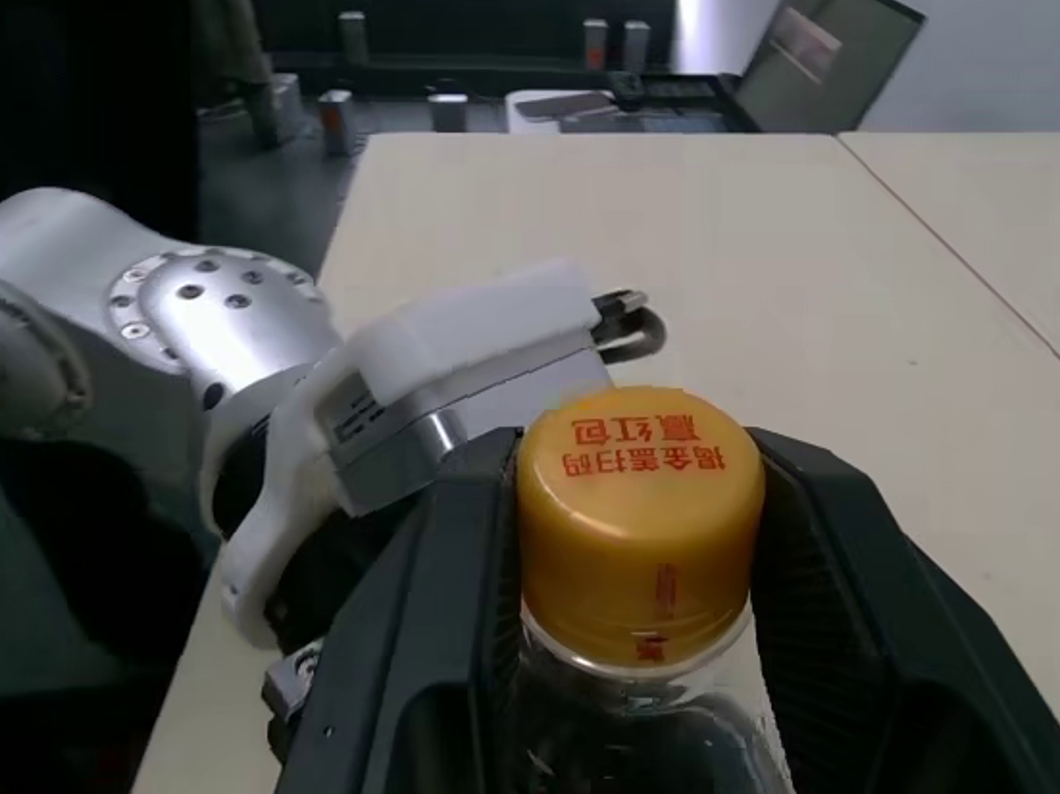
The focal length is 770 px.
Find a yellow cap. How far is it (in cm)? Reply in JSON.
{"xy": [639, 479], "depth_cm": 8.3}
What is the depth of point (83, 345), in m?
0.210
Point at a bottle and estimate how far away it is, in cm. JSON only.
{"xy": [618, 685], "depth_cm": 9.0}
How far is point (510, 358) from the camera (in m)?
0.118
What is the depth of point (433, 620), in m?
0.063
